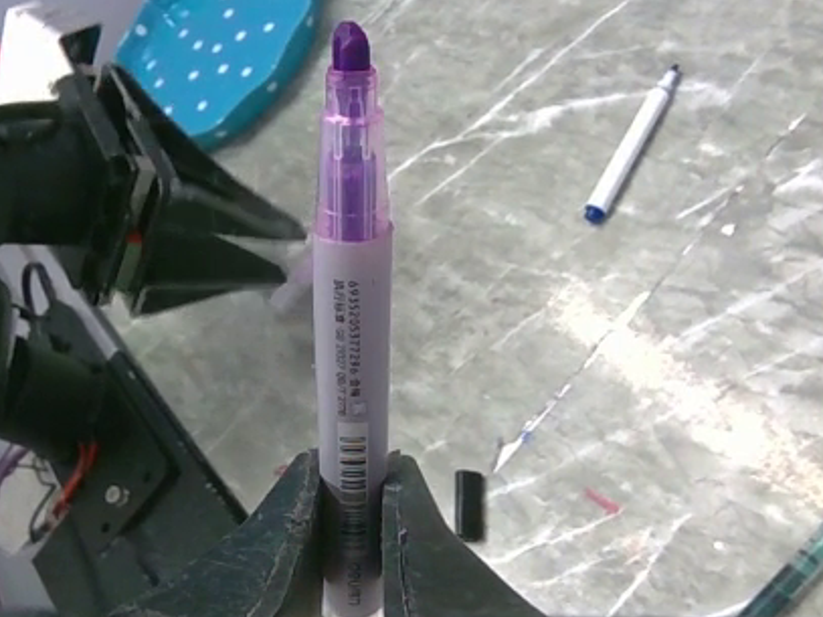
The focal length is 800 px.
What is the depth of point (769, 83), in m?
0.358
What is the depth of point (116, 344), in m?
0.535
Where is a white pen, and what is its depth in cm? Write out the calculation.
Position in the image: (625, 156)
Edge pixels: (590, 222), (674, 65)
Size in pixels = √((674 - 590)² + (222 - 65)²) = 178 px
True size ≈ 8.8 cm
Depth = focal length · true size / size in pixels = 800 · 8.8 / 178 = 39.6 cm
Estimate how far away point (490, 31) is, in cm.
45.7
